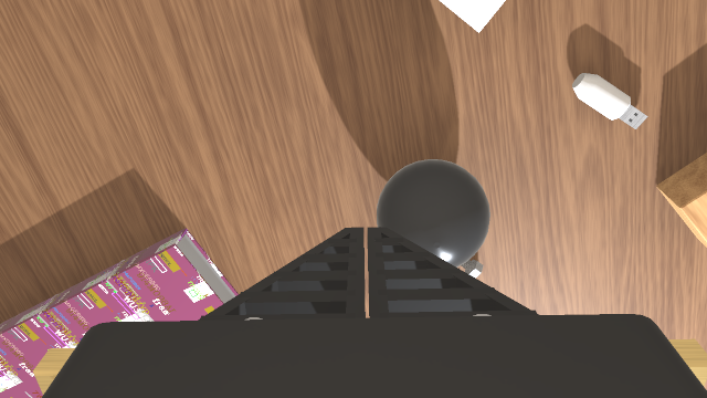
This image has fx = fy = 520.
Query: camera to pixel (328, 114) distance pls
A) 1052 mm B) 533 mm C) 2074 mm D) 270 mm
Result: D
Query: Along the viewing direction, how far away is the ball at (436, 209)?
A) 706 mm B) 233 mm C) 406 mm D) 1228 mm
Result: B
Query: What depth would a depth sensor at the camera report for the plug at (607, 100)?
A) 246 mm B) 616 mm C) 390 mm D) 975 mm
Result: A
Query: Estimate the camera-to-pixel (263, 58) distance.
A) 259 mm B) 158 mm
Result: A
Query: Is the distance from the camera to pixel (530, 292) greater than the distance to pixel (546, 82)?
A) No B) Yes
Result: B
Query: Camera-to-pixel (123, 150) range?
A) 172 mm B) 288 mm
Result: B
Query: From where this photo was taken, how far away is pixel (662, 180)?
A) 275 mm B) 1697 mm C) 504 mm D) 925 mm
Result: A
